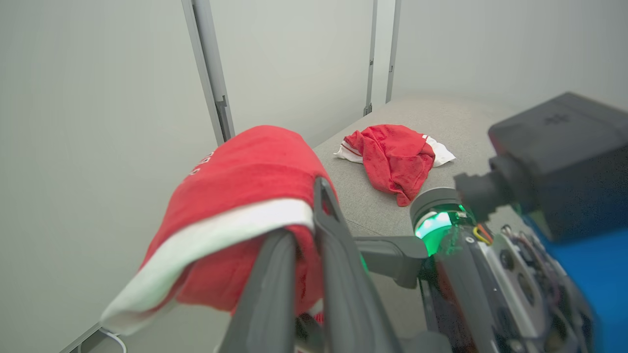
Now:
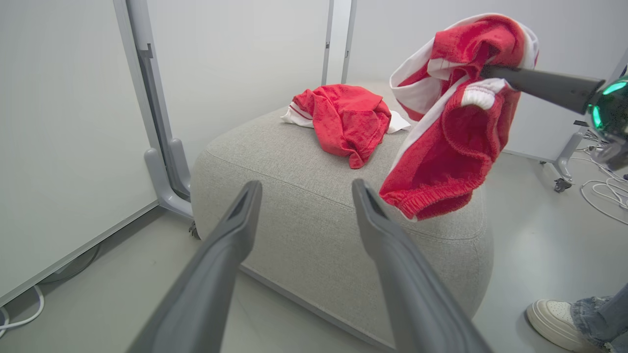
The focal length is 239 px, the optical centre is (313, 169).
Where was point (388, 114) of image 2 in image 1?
[432, 155]
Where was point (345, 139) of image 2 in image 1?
[393, 181]
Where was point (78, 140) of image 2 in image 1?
[176, 177]
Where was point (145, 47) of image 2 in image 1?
[221, 98]
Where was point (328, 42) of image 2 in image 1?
[372, 59]
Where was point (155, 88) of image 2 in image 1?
[228, 130]
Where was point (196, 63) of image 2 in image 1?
[258, 104]
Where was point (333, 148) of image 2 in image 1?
[382, 188]
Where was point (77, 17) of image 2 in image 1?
[174, 85]
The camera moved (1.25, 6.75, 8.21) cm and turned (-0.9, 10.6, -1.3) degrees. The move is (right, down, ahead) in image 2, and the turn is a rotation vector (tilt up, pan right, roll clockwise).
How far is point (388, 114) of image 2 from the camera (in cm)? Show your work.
In image 1: (432, 155)
Lens distortion: small
Corrected for the turn = (432, 155) rotated by (0.9, -10.6, 1.3) degrees = (381, 154)
Parallax in y = 154 - 114 = 40 px
Pixels from centre = 154 - 169 = -15 px
Depth = (focal length × move down - pixels from centre × move ahead) / parallax = (239 × 6.75 - (-15) × 8.21) / 40 = (1613.25 - (-123.15)) / 40 = 1736.4 / 40 = 43.4 cm
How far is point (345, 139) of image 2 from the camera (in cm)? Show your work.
In image 1: (393, 181)
Lens distortion: small
Corrected for the turn = (393, 181) rotated by (0.9, -10.6, 1.3) degrees = (346, 178)
Parallax in y = 178 - 139 = 39 px
Pixels from centre = 178 - 169 = 9 px
Depth = (focal length × move down - pixels from centre × move ahead) / parallax = (239 × 6.75 - 9 × 8.21) / 39 = (1613.25 - 73.89) / 39 = 1539.36 / 39 = 39.5 cm
